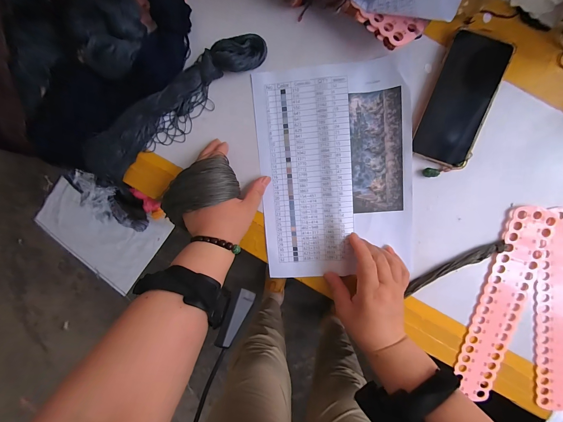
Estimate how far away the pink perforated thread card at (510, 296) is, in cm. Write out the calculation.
Endpoints: (544, 207), (543, 409)
Real size ≈ 28.5 cm
Size in pixels = √((544 − 543)² + (409 − 207)²) = 202 px
Focal length ≈ 250 px
Depth = focal length × real size / size in pixels = 250 × 28.5 / 202 = 35.3 cm
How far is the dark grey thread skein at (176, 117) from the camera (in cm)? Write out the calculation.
Endpoints: (91, 173), (265, 41)
Real size ≈ 30.5 cm
Size in pixels = √((265 − 91)² + (173 − 41)²) = 218 px
Depth = focal length × real size / size in pixels = 250 × 30.5 / 218 = 35.0 cm
